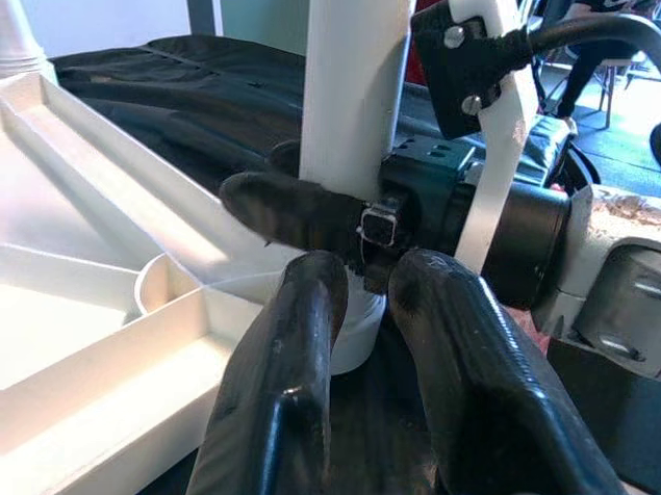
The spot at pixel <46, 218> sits 10.3 in from the camera.
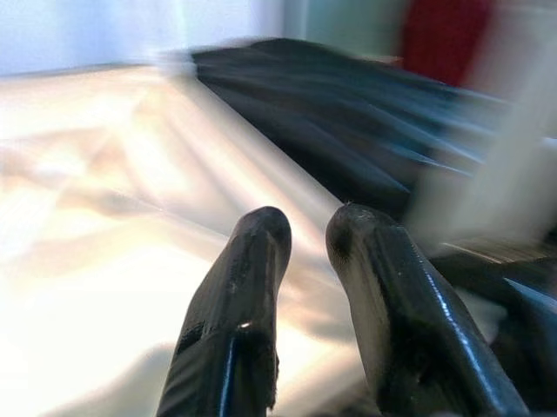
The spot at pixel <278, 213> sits 3.6 in from the camera.
